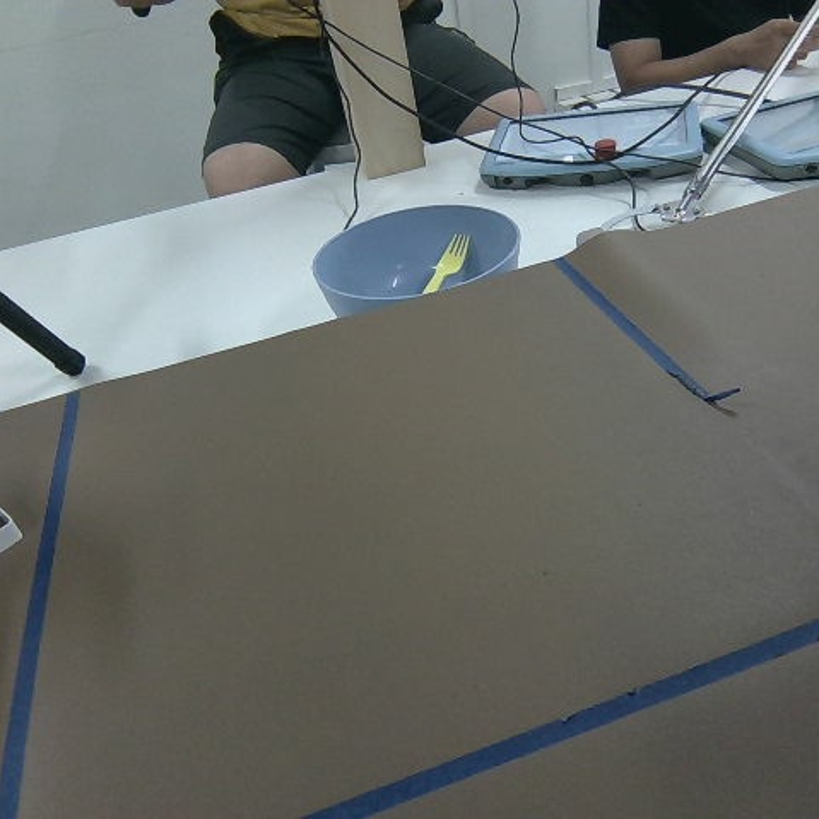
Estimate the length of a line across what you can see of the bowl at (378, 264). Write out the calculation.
Real span ≈ 19.3 cm
Edge pixels: (316, 279), (514, 225)
Span in pixels = √((514 - 316)² + (279 - 225)²) = 205 px
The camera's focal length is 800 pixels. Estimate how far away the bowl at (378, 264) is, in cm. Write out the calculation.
Distance = focal length × real span / span in pixels = 800 × 19.3 / 205 = 75.3 cm
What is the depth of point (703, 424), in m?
0.472
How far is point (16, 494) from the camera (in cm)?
51.2
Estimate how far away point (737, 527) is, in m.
0.405
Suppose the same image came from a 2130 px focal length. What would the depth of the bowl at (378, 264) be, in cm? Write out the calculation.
Distance = focal length × real span / span in pixels = 2130 × 19.3 / 205 = 200.5 cm
